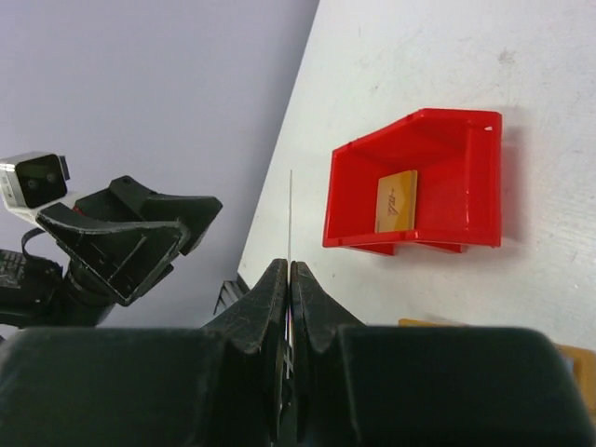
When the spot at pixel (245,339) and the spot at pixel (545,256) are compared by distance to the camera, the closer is the spot at pixel (245,339).
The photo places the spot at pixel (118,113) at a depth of 69.9 cm.
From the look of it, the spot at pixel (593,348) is 24.9 cm from the camera.
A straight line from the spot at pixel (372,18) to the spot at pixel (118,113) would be 49.0 cm long.
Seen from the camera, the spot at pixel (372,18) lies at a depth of 56.5 cm.
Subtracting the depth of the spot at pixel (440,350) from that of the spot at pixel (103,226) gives 24.7 cm.
